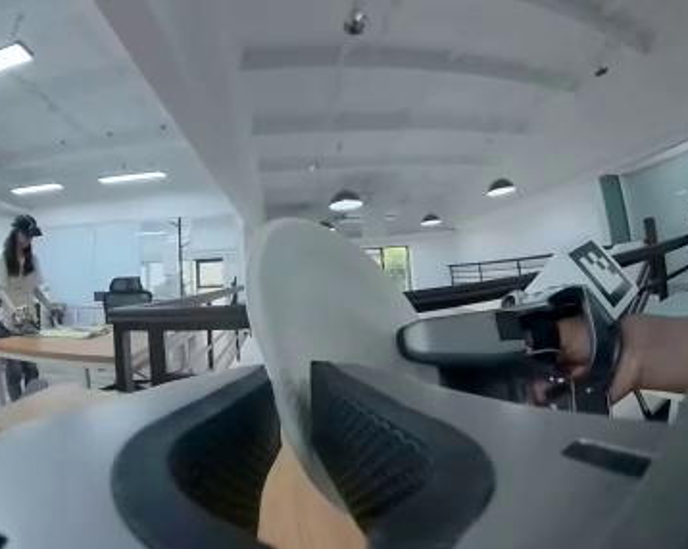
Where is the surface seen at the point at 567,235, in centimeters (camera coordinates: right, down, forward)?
(459.0, -62.3, 533.0)

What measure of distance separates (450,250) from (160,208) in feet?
22.631

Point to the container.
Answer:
(304,298)

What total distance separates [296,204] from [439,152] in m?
3.811

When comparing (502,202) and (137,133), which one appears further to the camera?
(502,202)

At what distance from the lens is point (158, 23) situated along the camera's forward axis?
787 mm

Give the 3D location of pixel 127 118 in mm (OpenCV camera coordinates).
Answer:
(-3427, -2417, 3403)

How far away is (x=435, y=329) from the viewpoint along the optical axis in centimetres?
18.8

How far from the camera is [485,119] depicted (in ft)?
16.317

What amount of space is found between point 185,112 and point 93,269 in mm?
4998

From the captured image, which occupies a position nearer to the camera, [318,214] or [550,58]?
[550,58]

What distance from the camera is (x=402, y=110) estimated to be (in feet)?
14.583

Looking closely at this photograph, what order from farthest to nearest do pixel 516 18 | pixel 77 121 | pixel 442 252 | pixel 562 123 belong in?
pixel 442 252
pixel 562 123
pixel 77 121
pixel 516 18

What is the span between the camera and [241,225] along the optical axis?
17.640 ft

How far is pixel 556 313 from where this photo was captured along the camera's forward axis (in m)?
0.192

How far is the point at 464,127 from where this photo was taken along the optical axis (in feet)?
16.426

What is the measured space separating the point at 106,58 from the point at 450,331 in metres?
4.238

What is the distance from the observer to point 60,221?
4317 mm
